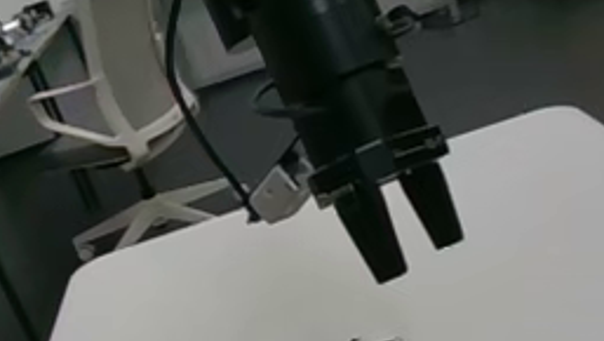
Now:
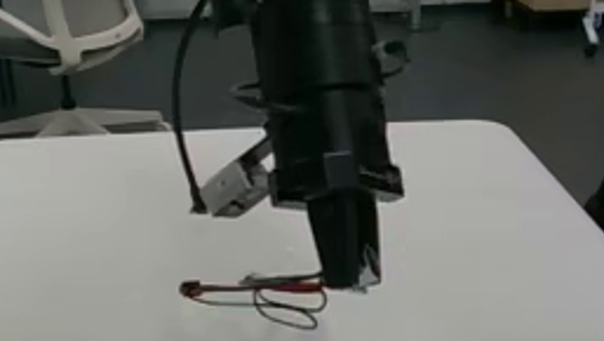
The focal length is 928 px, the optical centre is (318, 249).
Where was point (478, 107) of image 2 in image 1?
[538, 88]
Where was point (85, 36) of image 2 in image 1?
[146, 126]
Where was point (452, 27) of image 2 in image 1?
[491, 9]
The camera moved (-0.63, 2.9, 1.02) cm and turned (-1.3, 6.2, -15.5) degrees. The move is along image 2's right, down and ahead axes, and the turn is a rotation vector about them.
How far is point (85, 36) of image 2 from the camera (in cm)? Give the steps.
Same point in image 1: (146, 126)
Lens distortion: small
Without the rotation = (146, 126) rotated by (1.3, -6.2, 15.5) degrees = (84, 45)
Parallax in y = 45 - 36 = 9 px, too small to triangulate
Depth by eye ≈ 308.8 cm
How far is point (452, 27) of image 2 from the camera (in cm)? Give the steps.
Same point in image 1: (491, 9)
Lens distortion: small
Without the rotation = (491, 9) rotated by (1.3, -6.2, 15.5) degrees = (450, 32)
Parallax in y = 32 - 27 = 5 px, too small to triangulate
Depth by eye ≈ 491.1 cm
